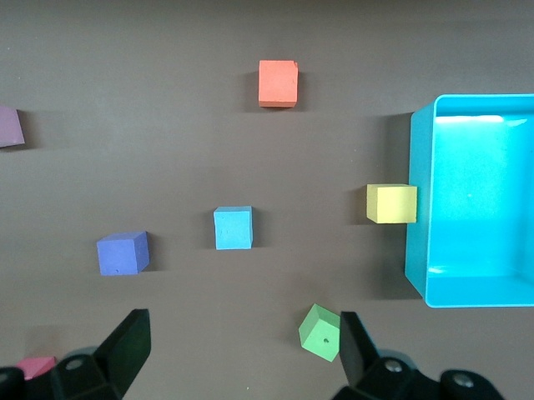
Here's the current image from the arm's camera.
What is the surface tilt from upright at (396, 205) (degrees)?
89°
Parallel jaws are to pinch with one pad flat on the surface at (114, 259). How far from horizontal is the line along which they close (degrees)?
89°
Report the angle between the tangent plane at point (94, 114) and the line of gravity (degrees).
90°
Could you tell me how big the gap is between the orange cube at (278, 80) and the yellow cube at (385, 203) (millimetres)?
181 millimetres
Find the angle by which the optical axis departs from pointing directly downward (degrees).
7°
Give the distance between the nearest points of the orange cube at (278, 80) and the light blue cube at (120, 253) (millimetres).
297 millimetres
